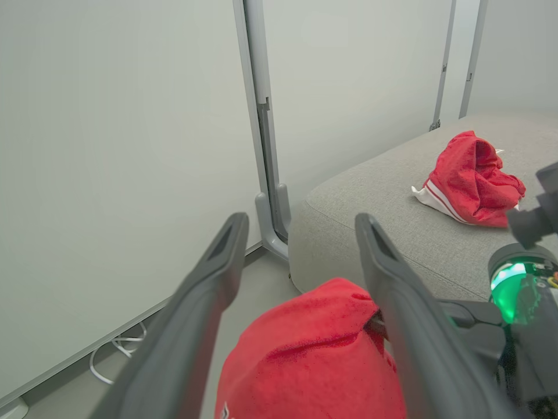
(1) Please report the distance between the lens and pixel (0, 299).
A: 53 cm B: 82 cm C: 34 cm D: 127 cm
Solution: A
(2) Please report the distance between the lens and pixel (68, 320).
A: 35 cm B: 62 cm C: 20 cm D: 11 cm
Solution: B
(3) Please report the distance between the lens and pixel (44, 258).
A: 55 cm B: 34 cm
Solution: A
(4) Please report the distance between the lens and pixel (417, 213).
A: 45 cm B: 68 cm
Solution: A
